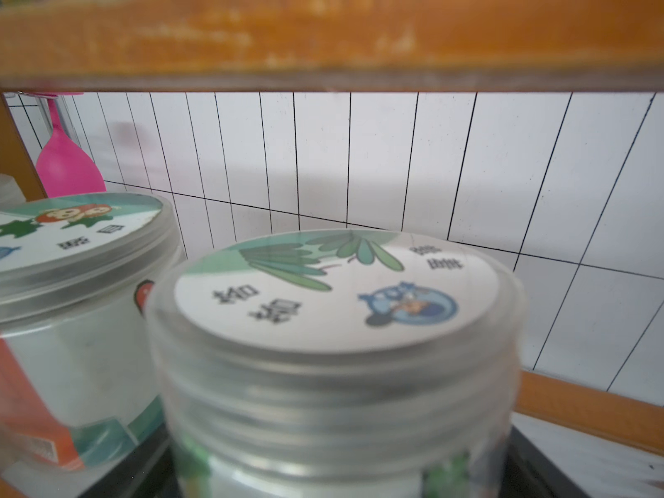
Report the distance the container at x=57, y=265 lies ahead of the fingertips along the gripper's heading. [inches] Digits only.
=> 0.6
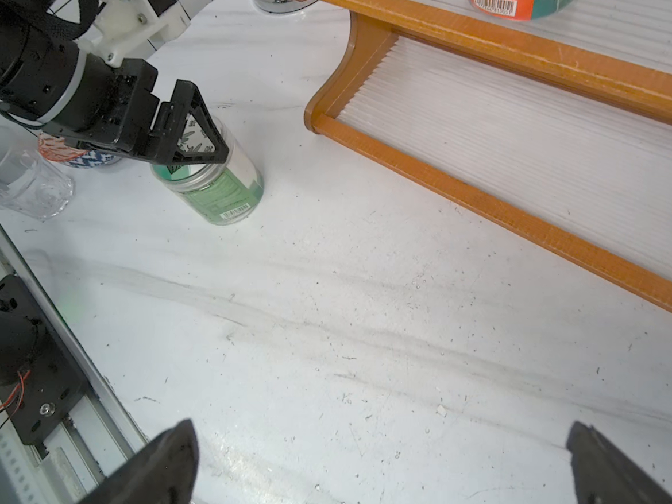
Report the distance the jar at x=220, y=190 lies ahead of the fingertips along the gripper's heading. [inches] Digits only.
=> 12.1
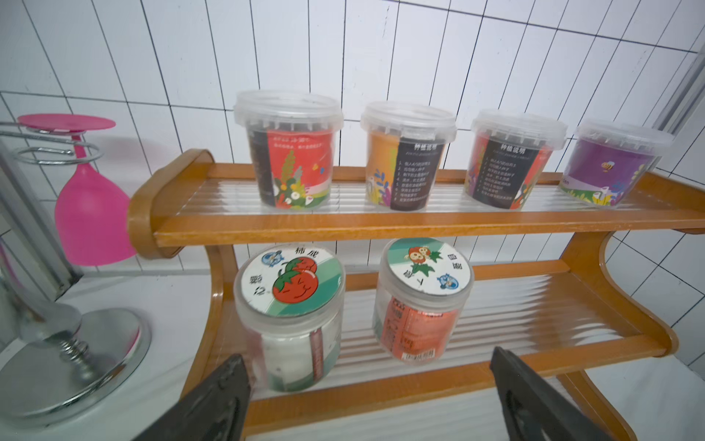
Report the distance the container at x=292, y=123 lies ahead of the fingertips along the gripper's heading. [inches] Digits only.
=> 3.3
